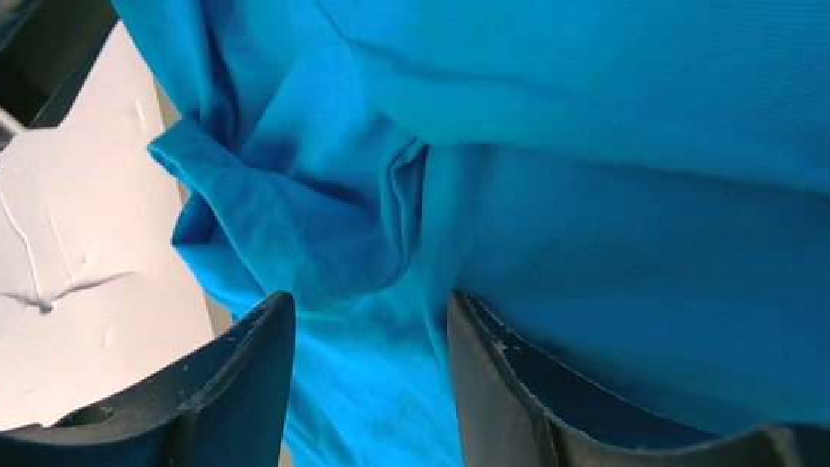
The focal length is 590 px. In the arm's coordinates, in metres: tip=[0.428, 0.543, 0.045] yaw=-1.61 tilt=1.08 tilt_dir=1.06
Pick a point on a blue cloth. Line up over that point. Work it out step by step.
Blue cloth: pixel (557, 87)
Going straight down, the gripper lands at: (419, 284)
Offset right in the picture ≈ 0.039 m
Offset up in the picture ≈ 0.061 m
Picture right, in the arm's axes = (cos(yaw), sin(yaw)) = (cos(-1.61), sin(-1.61)) = (-0.039, -0.999)
Picture up, in the arm's axes = (-sin(yaw), cos(yaw)) = (0.999, -0.039)
Move = offset right · picture right + offset up · picture up = 0.039 · (-0.039, -0.999) + 0.061 · (0.999, -0.039) = (0.059, -0.041) m
New position = tip + move = (0.428, 0.543) + (0.059, -0.041) = (0.487, 0.502) m
Distance to move = √(0.059² + (-0.041)²) = 0.072 m
Lined up to begin with (within 0.02 m)? 0.072 ≥ 0.02, so no
